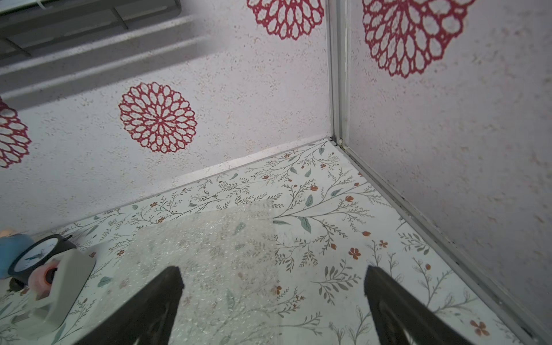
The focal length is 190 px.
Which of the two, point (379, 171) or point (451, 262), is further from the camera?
point (379, 171)

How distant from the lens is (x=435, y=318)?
65mm

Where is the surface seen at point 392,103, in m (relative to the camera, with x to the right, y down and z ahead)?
(0.225, -0.116, 0.364)

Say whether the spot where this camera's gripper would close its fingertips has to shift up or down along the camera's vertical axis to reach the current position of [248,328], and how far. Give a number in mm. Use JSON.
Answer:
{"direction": "down", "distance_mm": 143}

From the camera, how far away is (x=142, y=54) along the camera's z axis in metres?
0.421

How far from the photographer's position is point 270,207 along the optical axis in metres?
0.406

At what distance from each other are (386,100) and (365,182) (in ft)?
0.509

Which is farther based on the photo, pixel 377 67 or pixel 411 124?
pixel 377 67

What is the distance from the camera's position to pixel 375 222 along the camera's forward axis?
324 mm

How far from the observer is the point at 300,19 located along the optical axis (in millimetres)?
450

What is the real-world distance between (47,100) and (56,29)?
0.596 ft

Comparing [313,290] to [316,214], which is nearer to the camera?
[313,290]

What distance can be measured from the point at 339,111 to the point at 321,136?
8.9 centimetres

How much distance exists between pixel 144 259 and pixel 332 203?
377mm

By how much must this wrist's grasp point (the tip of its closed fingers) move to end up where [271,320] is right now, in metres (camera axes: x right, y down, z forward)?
(-0.004, 0.134, 0.158)

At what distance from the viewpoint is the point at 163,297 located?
0.082m

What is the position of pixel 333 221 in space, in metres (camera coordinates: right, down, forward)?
(0.106, 0.088, 0.345)

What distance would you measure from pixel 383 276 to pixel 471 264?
0.317 meters

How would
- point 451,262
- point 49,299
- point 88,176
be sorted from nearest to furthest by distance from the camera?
point 451,262 → point 49,299 → point 88,176

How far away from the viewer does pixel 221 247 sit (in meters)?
0.359

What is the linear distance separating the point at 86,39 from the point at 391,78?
60.0 cm

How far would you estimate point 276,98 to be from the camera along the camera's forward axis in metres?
0.526

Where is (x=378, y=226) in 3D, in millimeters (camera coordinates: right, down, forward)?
(172, 89, 318)

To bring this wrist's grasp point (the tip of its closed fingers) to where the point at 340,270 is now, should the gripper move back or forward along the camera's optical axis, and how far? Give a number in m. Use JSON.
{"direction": "forward", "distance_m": 0.185}

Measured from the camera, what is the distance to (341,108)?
547 millimetres

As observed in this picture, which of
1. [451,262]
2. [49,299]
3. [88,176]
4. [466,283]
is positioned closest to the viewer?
[466,283]

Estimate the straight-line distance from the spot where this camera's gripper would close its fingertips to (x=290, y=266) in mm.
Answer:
226
